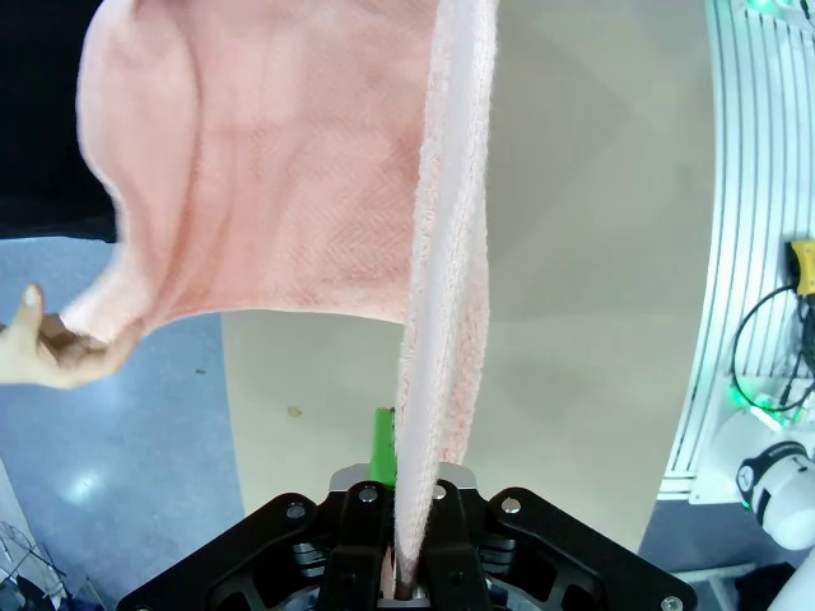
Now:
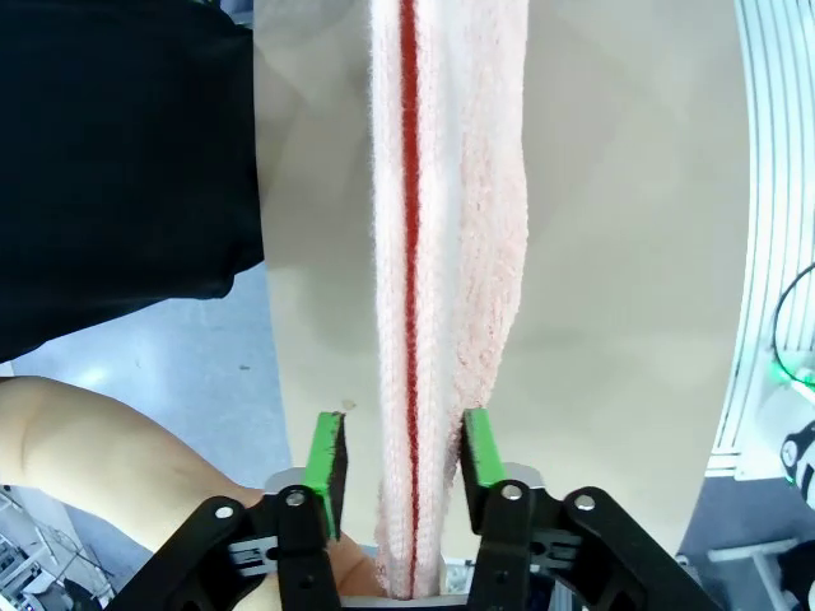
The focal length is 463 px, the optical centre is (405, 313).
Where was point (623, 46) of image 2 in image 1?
[591, 63]
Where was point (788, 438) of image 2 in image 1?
[745, 463]
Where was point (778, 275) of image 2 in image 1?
[740, 299]
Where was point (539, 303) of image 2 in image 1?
[490, 318]
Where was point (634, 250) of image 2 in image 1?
[590, 268]
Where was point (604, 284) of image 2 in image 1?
[558, 301]
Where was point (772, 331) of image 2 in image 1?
[731, 356]
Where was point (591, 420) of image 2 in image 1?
[540, 438]
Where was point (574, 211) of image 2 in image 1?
[531, 227]
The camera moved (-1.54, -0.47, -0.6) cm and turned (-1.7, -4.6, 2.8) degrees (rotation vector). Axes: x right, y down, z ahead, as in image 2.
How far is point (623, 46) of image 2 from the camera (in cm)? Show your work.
Same point in image 1: (591, 63)
Lens distortion: too large to triangulate
Depth by eye ~ 40.9 cm
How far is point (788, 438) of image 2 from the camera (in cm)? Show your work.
Same point in image 1: (745, 463)
Lens distortion: too large to triangulate
Depth by eye ~ 49.7 cm
